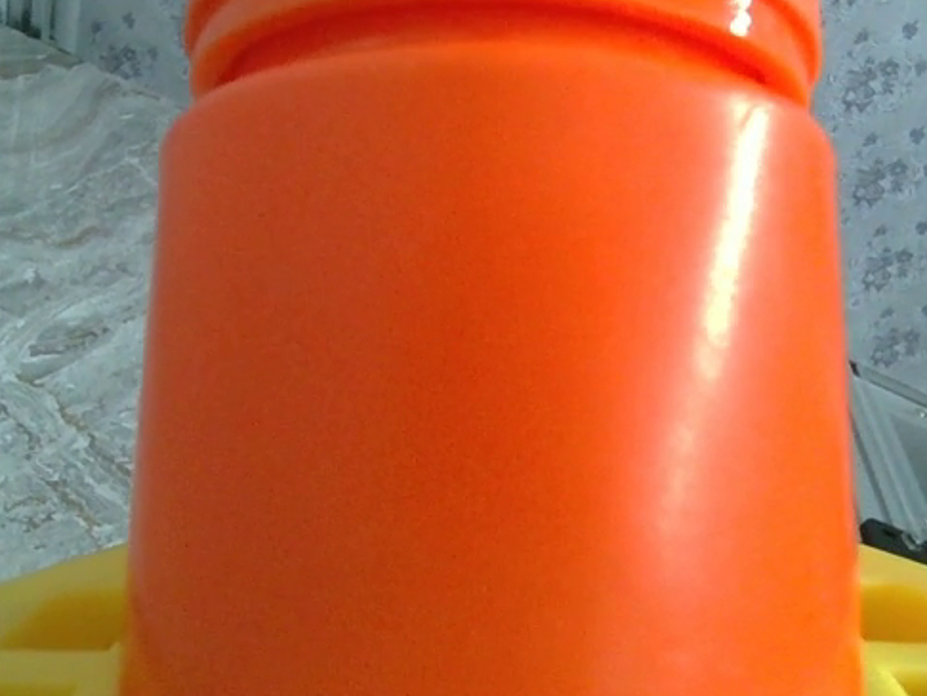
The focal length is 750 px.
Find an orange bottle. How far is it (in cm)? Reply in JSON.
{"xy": [494, 447], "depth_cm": 4.7}
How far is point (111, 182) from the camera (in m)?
0.492
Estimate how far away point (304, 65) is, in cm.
5.2
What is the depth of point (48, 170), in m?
0.478
